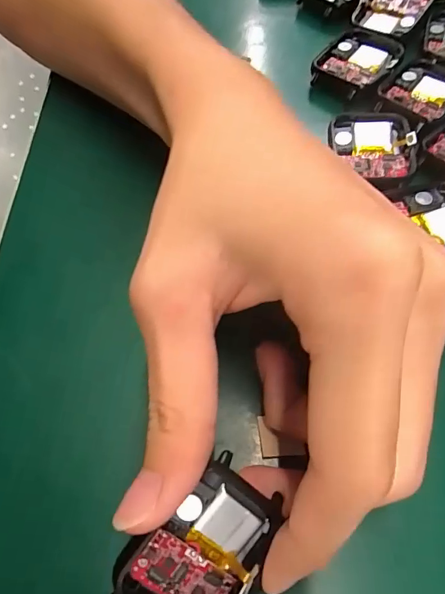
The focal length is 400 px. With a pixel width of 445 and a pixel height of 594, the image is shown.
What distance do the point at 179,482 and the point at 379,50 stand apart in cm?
24.2

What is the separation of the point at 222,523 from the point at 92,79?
0.677 ft

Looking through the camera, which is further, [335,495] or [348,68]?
[348,68]

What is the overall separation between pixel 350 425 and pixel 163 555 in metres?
0.064

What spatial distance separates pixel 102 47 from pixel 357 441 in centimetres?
18.5

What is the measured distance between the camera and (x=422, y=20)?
24.2 cm

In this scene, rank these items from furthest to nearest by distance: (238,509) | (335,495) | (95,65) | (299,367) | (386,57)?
(386,57) > (95,65) > (299,367) > (238,509) > (335,495)

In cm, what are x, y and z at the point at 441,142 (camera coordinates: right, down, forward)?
(10.3, -7.0, 19.9)

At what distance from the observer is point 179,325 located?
10.8 centimetres

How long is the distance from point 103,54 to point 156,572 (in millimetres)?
198

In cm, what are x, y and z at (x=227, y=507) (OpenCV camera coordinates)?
(0.1, 6.1, 10.9)

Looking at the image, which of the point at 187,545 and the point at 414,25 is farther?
the point at 414,25

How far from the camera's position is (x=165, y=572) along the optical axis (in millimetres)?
102

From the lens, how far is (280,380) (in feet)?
0.440

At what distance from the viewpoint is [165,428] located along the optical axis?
0.333 feet

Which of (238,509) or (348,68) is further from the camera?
(348,68)

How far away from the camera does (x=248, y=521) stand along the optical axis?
0.110 m

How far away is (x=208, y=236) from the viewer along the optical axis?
0.110 metres

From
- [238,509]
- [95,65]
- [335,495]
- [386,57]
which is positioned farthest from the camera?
[386,57]

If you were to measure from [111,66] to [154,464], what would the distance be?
165 millimetres

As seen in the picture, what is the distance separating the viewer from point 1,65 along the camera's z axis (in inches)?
59.30

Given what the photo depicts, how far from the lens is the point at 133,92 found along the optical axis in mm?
176

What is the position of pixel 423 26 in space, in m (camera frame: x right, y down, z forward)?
(0.111, -0.146, 0.242)
